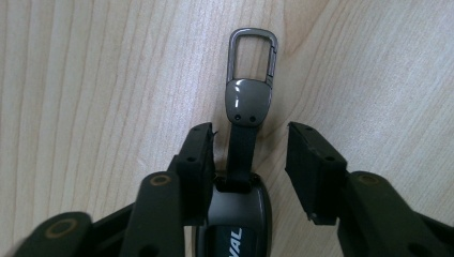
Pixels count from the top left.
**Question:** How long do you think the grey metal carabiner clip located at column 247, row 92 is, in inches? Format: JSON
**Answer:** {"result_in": 1.7}

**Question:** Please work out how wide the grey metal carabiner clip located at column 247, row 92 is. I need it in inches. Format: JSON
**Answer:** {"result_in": 0.8}

